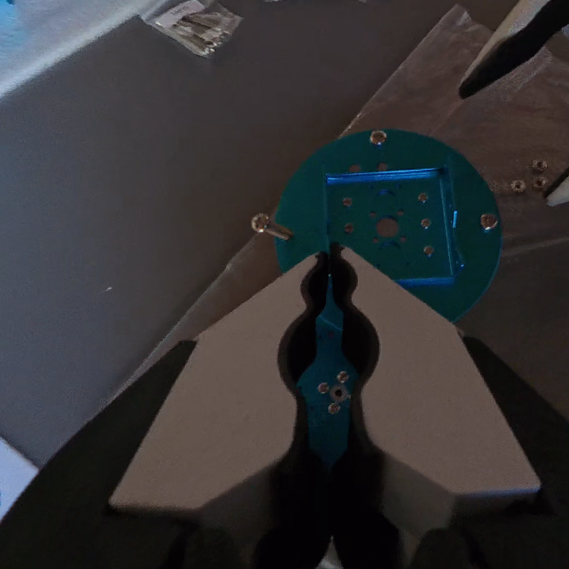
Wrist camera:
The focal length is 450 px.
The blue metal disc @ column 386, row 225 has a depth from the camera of 159 mm.
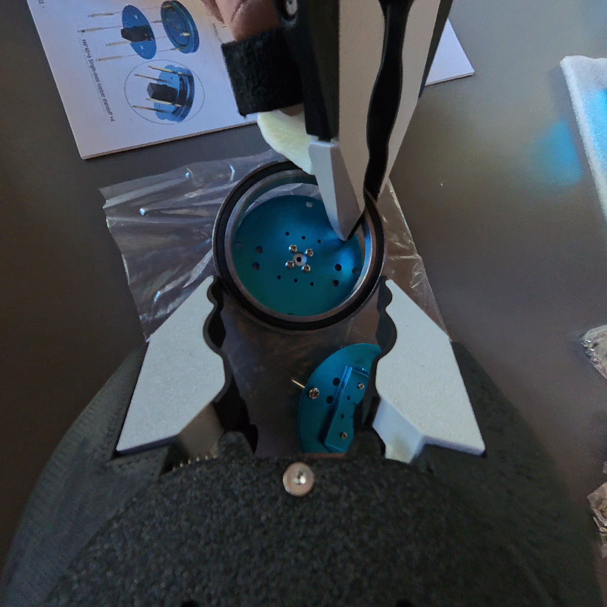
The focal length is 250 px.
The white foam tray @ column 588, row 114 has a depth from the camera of 209 mm.
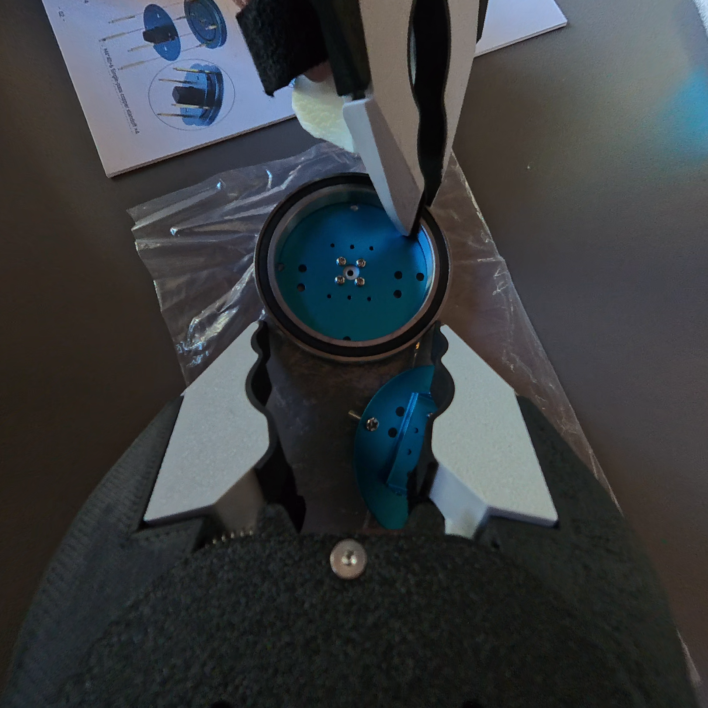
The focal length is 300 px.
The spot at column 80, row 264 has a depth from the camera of 151 mm.
